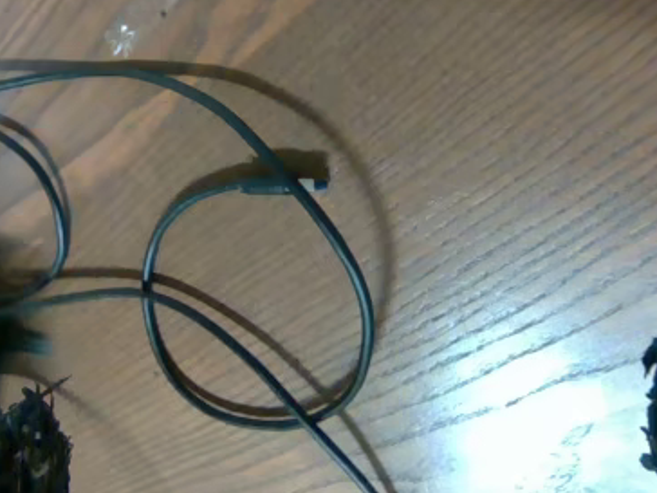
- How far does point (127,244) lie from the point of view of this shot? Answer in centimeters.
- 27.7 cm
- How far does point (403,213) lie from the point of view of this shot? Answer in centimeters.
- 21.7 cm
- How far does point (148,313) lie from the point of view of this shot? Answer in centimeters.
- 28.0 cm
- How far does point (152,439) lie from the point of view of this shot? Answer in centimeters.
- 30.0 cm
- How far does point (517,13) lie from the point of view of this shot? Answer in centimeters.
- 18.5 cm
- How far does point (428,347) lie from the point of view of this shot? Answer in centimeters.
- 22.6 cm
